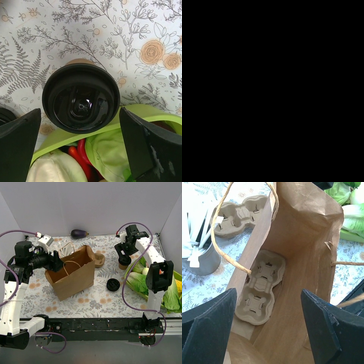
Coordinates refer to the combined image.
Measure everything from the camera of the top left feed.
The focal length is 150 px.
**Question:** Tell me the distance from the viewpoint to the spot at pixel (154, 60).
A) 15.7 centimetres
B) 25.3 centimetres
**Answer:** B)

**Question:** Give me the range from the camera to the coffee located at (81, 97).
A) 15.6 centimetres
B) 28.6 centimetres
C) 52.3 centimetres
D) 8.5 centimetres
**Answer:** A)

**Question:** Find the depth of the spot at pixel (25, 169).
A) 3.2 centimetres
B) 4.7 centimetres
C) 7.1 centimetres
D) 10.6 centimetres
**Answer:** D)

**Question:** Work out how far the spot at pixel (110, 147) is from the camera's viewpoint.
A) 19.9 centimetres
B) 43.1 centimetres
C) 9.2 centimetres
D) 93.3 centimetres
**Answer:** A)

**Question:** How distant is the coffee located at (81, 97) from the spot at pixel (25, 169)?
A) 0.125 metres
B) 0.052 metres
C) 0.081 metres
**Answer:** C)

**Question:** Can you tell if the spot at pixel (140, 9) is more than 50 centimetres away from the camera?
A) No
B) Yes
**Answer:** A)

